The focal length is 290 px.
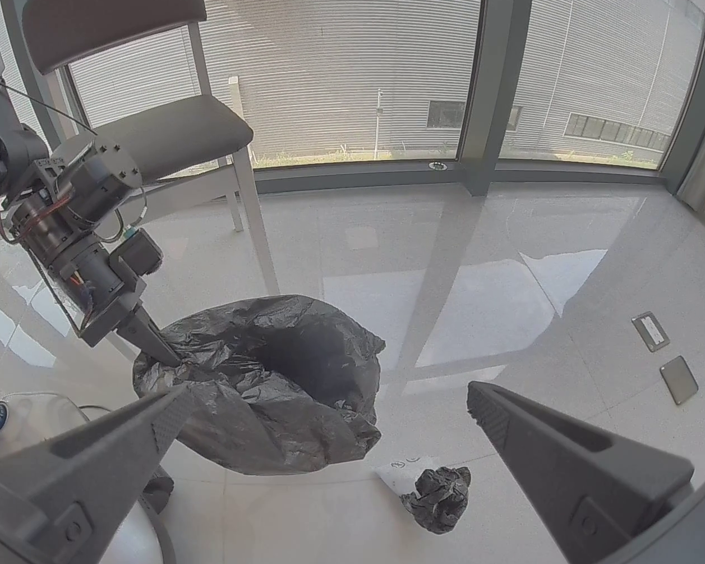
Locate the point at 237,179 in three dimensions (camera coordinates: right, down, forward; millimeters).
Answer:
(-175, -154, 402)

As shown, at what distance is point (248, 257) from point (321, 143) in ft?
1.633

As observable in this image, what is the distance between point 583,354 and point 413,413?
1.487ft

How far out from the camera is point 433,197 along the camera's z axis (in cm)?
100.4

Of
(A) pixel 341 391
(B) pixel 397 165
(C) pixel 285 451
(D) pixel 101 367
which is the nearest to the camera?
(C) pixel 285 451

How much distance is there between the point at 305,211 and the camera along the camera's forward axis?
93.4 cm

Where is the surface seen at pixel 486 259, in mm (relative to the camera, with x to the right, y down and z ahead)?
(391, -59, 809)

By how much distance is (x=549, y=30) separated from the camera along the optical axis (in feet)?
2.259

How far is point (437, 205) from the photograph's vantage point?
0.977 metres

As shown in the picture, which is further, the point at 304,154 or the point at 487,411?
the point at 304,154

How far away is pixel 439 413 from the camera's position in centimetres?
54.2

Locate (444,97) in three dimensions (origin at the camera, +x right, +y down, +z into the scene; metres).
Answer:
(0.341, -0.642, 0.886)

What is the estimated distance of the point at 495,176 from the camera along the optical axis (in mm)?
1057

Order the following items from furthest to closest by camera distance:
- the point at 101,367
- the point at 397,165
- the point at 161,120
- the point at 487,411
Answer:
the point at 397,165, the point at 101,367, the point at 161,120, the point at 487,411

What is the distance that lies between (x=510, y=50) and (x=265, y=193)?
3.095ft

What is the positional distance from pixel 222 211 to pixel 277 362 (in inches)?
29.08

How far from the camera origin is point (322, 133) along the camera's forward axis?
941 mm

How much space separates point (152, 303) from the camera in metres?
0.673

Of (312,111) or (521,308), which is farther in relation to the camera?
(312,111)

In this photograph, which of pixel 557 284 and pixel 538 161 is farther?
pixel 538 161

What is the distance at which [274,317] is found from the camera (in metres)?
0.374

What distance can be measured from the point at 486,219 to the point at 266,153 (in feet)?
2.686

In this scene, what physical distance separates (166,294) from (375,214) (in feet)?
2.226
